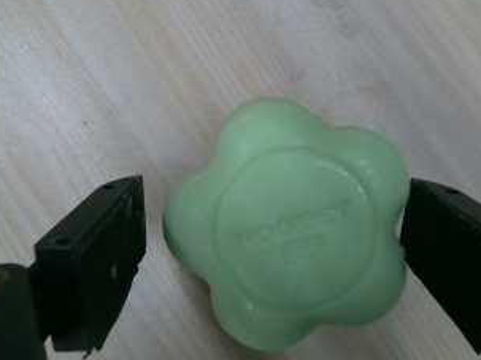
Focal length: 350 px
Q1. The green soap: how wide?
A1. About 5.8 cm.

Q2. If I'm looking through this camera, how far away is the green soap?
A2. About 8.2 cm.

